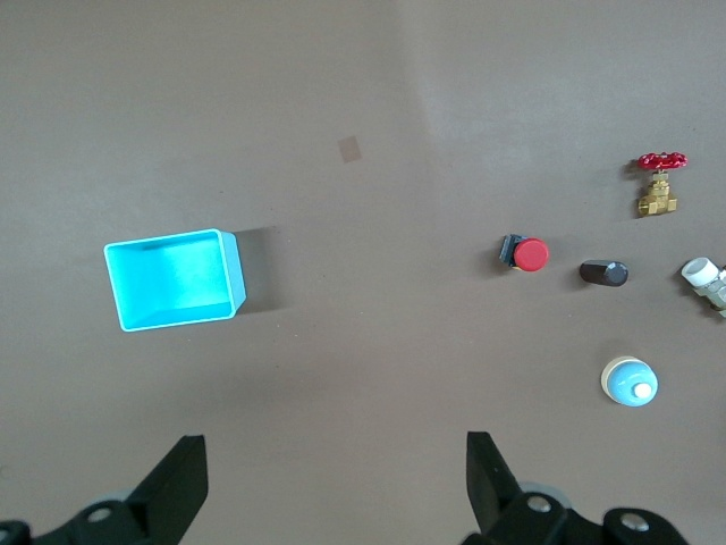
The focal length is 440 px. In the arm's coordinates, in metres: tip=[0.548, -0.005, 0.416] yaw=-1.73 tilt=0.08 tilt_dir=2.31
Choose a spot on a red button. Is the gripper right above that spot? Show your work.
Red button: pixel (530, 252)
Spot straight below the gripper: (374, 276)
Offset right in the image: about 0.181 m
Offset up in the image: about 0.035 m
Image right, in the arm's axes = (cos(yaw), sin(yaw)) = (cos(-1.73), sin(-1.73)) = (-0.159, -0.987)
Image up, in the arm's axes = (-sin(yaw), cos(yaw)) = (0.987, -0.159)
Move = offset right * image right + offset up * image up = 0.181 * (-0.159, -0.987) + 0.035 * (0.987, -0.159) = (0.006, -0.184) m
Goal = tip + move = (0.548, -0.005) + (0.006, -0.184) = (0.554, -0.189) m
Length of the move = sqrt(0.006^2 + (-0.184)^2) = 0.184 m
Lined up (within 0.02 m)? 0.184 >= 0.02, so no
